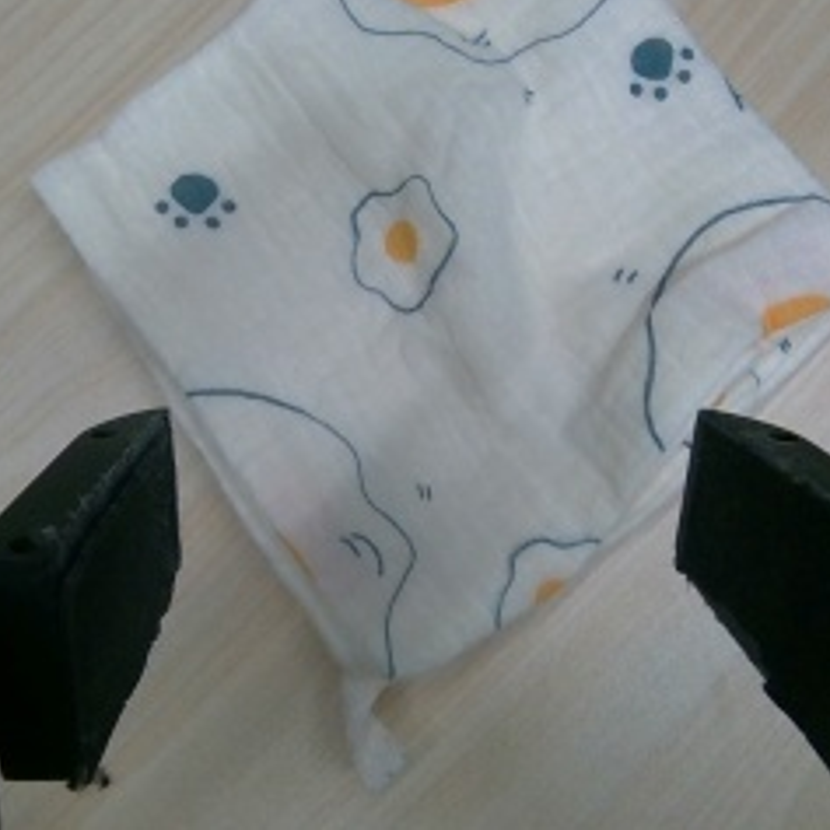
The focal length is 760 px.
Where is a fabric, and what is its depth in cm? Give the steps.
Location: (464, 243)
Edge pixels: (218, 39), (633, 528)
Apparent size = √((633 − 218)² + (528 − 39)²) = 641 px
Actual size ≈ 15.7 cm
Depth = focal length × actual size ÷ apparent size = 760 × 15.7 ÷ 641 = 18.6 cm
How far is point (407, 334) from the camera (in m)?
0.188
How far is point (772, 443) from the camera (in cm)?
8.8
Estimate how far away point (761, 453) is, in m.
0.085
